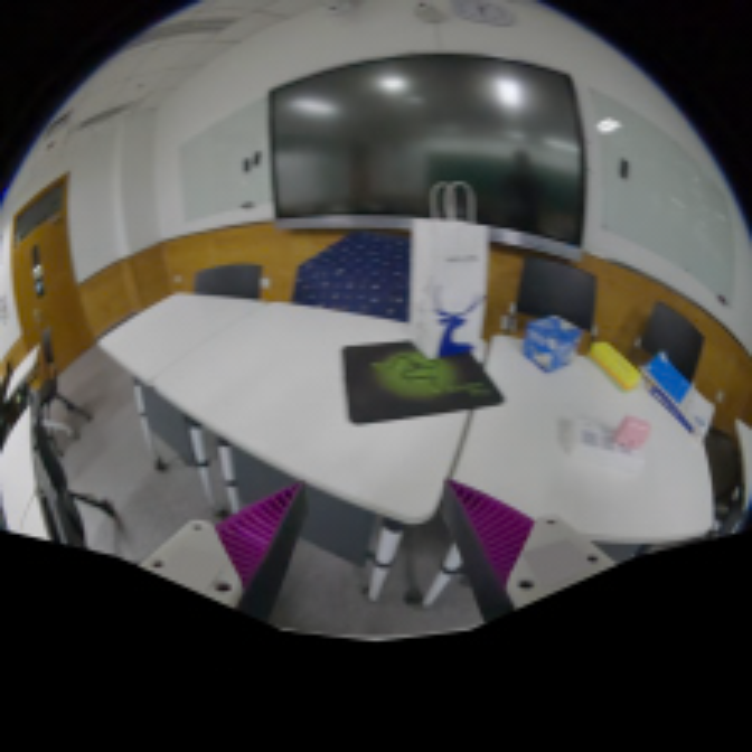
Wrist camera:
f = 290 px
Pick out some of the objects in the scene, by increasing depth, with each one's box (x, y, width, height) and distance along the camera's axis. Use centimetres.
white paper bag: [410, 218, 80, 141], 52.7 cm
blue tissue box: [524, 316, 57, 57], 55.8 cm
yellow pouch: [588, 342, 53, 47], 57.1 cm
black mouse pad: [342, 342, 162, 81], 57.6 cm
black chair: [195, 265, 67, 34], 108.9 cm
black chair: [510, 258, 88, 78], 118.1 cm
glass whiteboard: [181, 101, 91, 121], 163.5 cm

